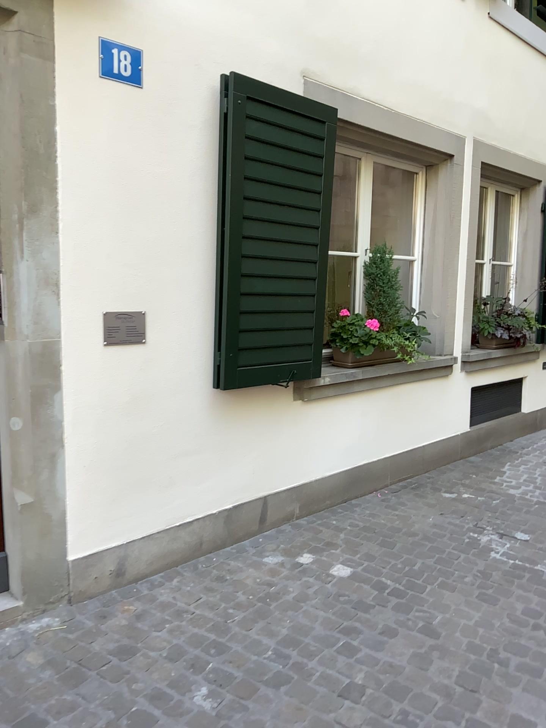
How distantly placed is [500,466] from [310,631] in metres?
2.77

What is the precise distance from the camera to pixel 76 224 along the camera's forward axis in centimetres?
250

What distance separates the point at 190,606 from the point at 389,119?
3.18 meters

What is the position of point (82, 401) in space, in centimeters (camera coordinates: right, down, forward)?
(-82, 17, 260)

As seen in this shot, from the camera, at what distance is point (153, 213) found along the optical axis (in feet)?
9.02

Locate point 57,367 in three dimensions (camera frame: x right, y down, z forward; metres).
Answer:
(-0.90, 0.02, 2.51)

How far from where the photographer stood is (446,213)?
484 centimetres

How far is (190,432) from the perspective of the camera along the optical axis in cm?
306

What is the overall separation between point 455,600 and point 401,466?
1.65 metres

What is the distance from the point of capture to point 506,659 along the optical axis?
94.7 inches

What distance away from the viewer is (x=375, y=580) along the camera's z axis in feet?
9.73

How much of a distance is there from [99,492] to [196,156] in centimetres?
162

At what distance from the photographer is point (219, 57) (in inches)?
115

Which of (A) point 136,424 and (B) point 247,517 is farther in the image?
(B) point 247,517

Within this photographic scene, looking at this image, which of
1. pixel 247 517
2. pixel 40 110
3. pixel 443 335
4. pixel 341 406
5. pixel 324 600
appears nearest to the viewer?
pixel 40 110

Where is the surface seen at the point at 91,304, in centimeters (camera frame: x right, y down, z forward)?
(-78, -24, 258)

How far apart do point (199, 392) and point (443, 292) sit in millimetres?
2640

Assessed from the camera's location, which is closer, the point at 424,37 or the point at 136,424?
the point at 136,424

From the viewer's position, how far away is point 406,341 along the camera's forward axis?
4137mm

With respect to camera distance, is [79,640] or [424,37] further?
[424,37]

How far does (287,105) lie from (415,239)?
202 cm

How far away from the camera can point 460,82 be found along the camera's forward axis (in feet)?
14.8

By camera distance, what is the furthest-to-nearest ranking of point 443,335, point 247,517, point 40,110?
point 443,335 → point 247,517 → point 40,110
